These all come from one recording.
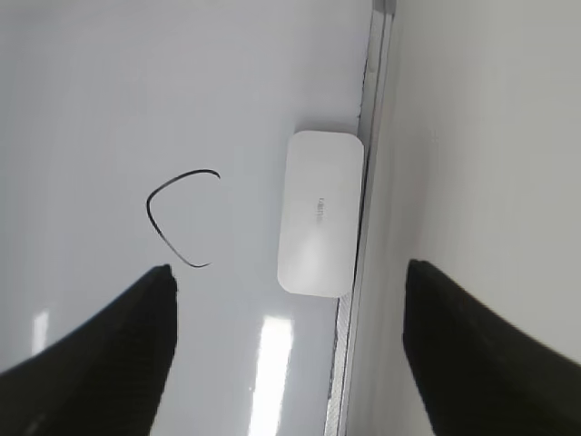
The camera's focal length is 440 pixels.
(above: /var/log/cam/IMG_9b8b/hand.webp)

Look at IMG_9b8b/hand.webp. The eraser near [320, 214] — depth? Around 0.380 m.
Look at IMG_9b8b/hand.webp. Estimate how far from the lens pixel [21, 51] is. Around 0.409 m.
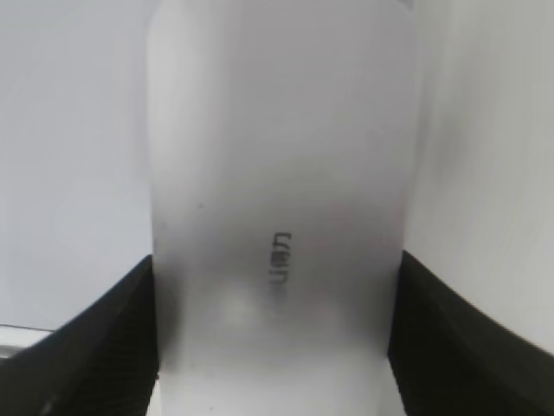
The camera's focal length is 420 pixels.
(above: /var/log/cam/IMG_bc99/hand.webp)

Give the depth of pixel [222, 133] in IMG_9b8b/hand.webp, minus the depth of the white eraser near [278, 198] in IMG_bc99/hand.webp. 0.280 m.
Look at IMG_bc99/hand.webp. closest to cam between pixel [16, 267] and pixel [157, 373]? Pixel [157, 373].
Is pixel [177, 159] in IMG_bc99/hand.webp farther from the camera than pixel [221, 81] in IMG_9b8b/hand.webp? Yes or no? No.
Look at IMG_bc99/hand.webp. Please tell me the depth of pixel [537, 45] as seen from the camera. Around 0.199 m.
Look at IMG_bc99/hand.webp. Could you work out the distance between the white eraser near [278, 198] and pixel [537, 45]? Around 0.165 m.
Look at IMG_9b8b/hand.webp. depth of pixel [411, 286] Around 0.113 m.
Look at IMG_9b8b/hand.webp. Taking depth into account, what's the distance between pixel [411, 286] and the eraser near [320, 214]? Around 0.267 m.
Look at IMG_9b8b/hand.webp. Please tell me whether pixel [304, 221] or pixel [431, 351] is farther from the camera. Pixel [304, 221].
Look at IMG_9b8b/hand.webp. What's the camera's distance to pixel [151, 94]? Around 0.397 m.
